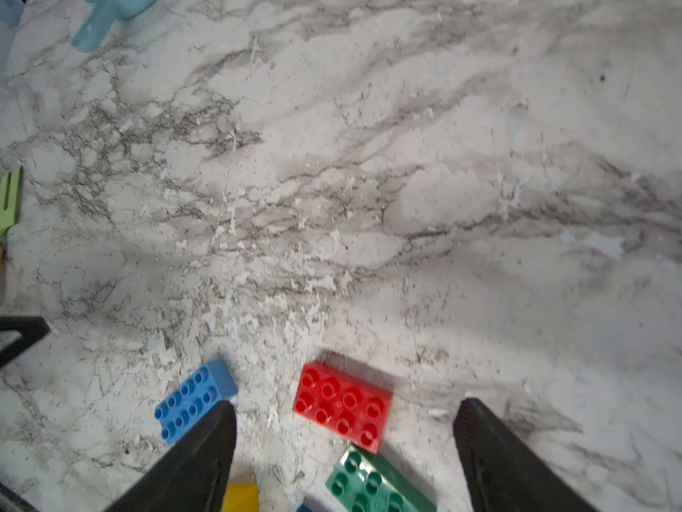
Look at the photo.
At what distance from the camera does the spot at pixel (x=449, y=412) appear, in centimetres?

18.9 centimetres.

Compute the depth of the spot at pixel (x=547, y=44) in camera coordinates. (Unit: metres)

0.207 metres.

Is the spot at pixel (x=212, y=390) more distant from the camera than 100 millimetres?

Yep.

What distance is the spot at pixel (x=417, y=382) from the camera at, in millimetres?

198 millimetres.

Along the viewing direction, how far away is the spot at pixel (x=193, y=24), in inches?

13.3 inches.

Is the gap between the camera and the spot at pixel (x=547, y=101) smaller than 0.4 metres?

Yep.

